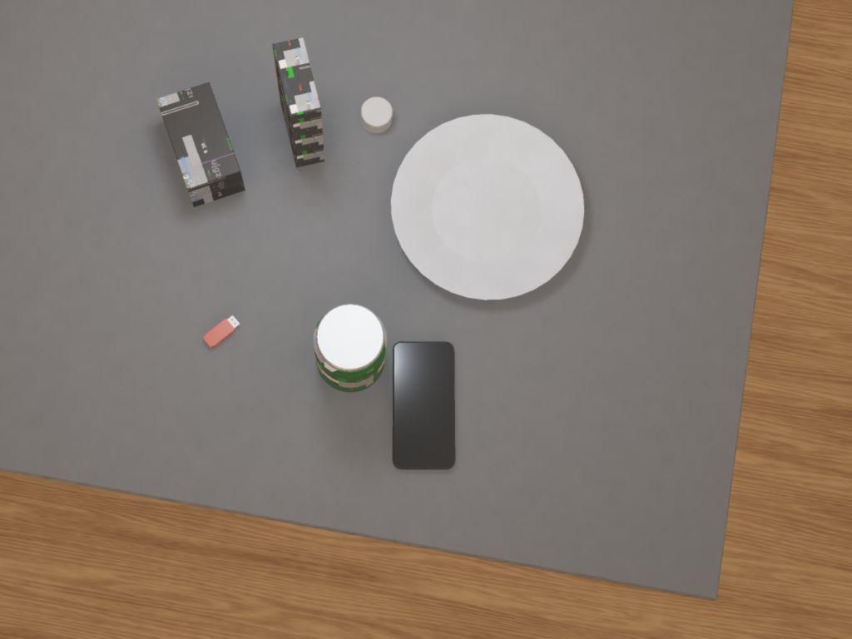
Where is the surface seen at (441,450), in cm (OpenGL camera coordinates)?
(1.9, -16.1, -179.5)

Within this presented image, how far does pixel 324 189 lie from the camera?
1.871 metres

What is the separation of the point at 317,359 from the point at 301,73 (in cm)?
33.4

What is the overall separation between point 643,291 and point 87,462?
0.723 meters

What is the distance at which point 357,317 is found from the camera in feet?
5.573

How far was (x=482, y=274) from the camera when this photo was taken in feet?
6.055

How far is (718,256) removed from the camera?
73.84 inches

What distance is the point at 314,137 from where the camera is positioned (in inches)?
70.25

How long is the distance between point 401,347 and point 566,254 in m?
0.239

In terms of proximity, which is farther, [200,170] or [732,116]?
[732,116]

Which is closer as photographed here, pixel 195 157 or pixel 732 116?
pixel 195 157

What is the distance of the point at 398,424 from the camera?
70.86 inches

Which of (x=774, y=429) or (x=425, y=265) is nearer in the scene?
(x=425, y=265)

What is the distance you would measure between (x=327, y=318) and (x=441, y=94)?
384mm

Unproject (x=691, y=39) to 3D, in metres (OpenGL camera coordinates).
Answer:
(0.351, 0.371, -1.940)

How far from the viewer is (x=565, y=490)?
1800mm

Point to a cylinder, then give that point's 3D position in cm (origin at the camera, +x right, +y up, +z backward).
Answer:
(376,115), at (-6.3, 26.1, -186.8)

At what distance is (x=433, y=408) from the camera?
1806 mm
